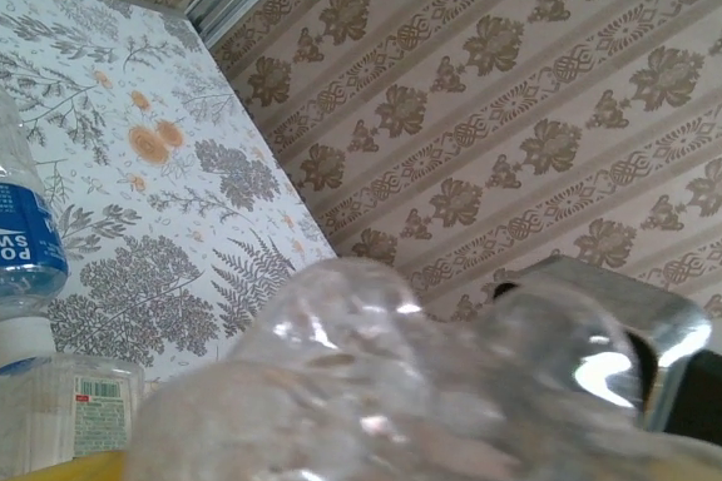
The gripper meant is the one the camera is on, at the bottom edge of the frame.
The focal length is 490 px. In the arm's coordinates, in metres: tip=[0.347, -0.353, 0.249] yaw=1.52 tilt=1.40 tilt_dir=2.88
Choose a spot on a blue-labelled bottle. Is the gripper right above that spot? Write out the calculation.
Blue-labelled bottle: pixel (8, 257)
Going straight down, the gripper lands: below the picture
Offset right in the picture ≈ -0.068 m
Offset up in the picture ≈ 0.138 m
Picture right, in the arm's axes = (cos(yaw), sin(yaw)) = (cos(1.52), sin(1.52)) = (0.051, 0.999)
Picture up, in the arm's axes = (-sin(yaw), cos(yaw)) = (-0.999, 0.051)
Move = offset right * picture right + offset up * picture up = -0.068 * (0.051, 0.999) + 0.138 * (-0.999, 0.051) = (-0.141, -0.061) m
Goal = tip + move = (0.347, -0.353) + (-0.141, -0.061) = (0.206, -0.414) m
Distance to move = sqrt((-0.141)^2 + (-0.061)^2) = 0.154 m
Lined up (within 0.02 m)? 0.154 >= 0.02, so no
